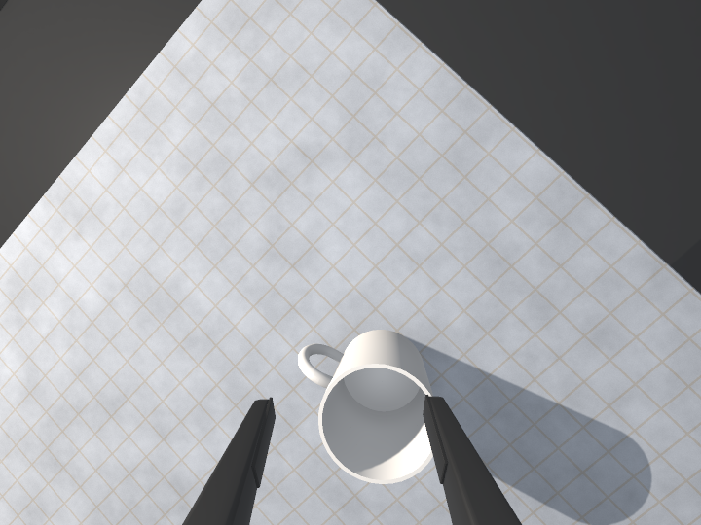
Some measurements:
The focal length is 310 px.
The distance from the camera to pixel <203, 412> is thirty-six centimetres.
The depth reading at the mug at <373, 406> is thirty-three centimetres.
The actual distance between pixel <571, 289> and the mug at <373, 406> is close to twenty-four centimetres.
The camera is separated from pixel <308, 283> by thirty-four centimetres.
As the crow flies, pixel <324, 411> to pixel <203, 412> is twenty centimetres.
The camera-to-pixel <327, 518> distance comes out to thirty-five centimetres.
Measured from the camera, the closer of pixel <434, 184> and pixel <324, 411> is pixel <324, 411>.
